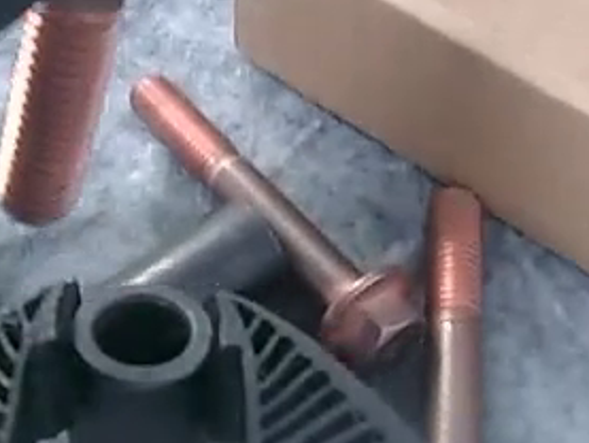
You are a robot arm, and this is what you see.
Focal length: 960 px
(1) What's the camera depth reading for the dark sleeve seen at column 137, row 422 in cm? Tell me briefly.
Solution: I'd say 11.7 centimeters.
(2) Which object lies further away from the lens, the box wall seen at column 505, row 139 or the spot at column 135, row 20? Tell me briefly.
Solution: the spot at column 135, row 20
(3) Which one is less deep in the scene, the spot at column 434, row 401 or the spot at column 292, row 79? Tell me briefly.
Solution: Going with the spot at column 434, row 401.
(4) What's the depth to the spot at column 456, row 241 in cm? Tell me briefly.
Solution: Estimated at 17.6 centimeters.
